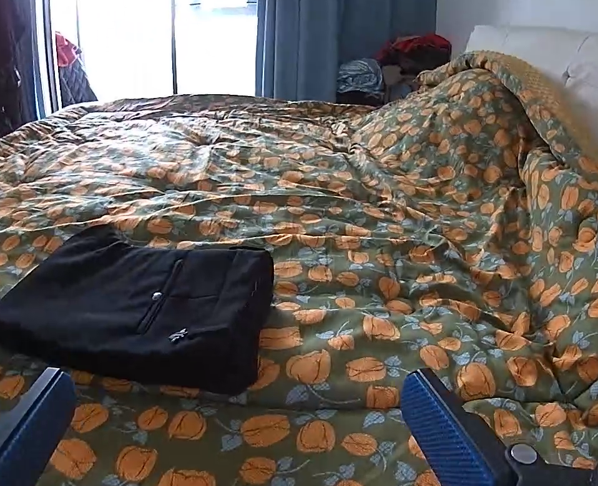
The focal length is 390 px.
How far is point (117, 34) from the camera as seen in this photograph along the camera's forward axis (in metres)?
2.67

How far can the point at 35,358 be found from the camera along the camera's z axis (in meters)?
0.33

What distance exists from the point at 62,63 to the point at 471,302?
11.290ft

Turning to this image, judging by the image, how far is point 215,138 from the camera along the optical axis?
1155mm

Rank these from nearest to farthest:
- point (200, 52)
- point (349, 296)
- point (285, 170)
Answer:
point (349, 296), point (285, 170), point (200, 52)

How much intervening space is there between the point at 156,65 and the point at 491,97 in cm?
261.4

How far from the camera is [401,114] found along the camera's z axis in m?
1.11

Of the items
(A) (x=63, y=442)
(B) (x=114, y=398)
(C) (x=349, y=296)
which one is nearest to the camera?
(A) (x=63, y=442)

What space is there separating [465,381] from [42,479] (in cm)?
41.1

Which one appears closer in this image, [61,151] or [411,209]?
[411,209]

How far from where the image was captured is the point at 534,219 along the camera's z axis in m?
0.64

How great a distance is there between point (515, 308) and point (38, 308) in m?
0.61

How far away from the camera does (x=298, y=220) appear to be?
69.3 cm

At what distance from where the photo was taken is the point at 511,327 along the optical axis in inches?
18.17

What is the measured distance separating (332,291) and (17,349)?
1.324 feet

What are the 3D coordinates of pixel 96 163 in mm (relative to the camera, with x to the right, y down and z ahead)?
(-521, -217, 893)

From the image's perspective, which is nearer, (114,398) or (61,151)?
(114,398)

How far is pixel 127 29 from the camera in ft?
8.59

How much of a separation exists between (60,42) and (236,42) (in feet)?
5.10

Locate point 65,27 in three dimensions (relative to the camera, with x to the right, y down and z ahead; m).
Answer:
(-1.924, -1.935, 2.513)

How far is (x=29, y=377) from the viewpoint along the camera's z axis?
305 millimetres

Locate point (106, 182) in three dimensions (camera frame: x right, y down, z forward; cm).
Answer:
(-42.3, -14.0, 77.4)

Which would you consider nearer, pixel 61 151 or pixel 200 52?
pixel 61 151
